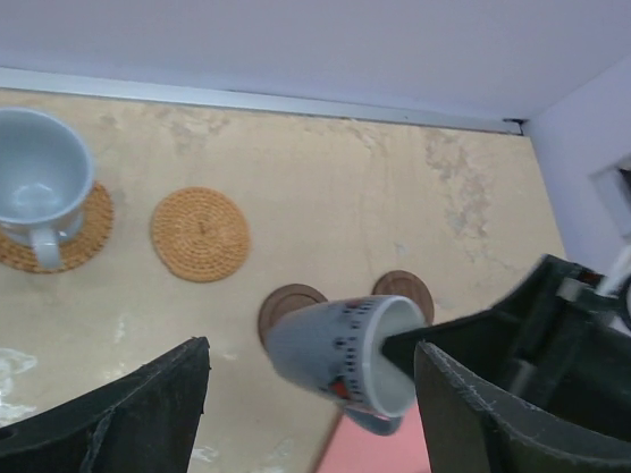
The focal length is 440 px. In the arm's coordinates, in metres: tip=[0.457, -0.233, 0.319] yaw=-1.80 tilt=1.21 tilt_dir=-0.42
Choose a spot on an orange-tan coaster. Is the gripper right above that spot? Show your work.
Orange-tan coaster: pixel (200, 231)
Where the gripper would land: (178, 396)
Error right in the image ≈ 0.004 m
Error up in the image ≈ 0.161 m
Image right, in the arm's axes = (cos(yaw), sin(yaw)) = (cos(-1.80), sin(-1.80)) = (-0.227, -0.974)
Image up, in the arm's axes = (-sin(yaw), cos(yaw)) = (0.974, -0.227)
Move = error right · image right + error up · image up = 0.004 · (-0.227, -0.974) + 0.161 · (0.974, -0.227) = (0.156, -0.040) m
New position = tip + move = (0.457, -0.233) + (0.156, -0.040) = (0.613, -0.273) m
Length of the move = √(0.156² + (-0.040)²) = 0.161 m
Lined up (within 0.02 m)? 0.161 ≥ 0.02, so no
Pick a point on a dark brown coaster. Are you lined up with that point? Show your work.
Dark brown coaster: pixel (397, 283)
Where the gripper would land: (178, 396)
Error right in the image ≈ 0.243 m
Error up in the image ≈ 0.141 m
Image right, in the arm's axes = (cos(yaw), sin(yaw)) = (cos(-1.80), sin(-1.80)) = (-0.227, -0.974)
Image up, in the arm's axes = (-sin(yaw), cos(yaw)) = (0.974, -0.227)
Move = error right · image right + error up · image up = 0.243 · (-0.227, -0.974) + 0.141 · (0.974, -0.227) = (0.082, -0.269) m
New position = tip + move = (0.457, -0.233) + (0.082, -0.269) = (0.539, -0.502) m
Length of the move = √(0.082² + (-0.269)²) = 0.281 m
Lined up (within 0.02 m)? 0.281 ≥ 0.02, so no
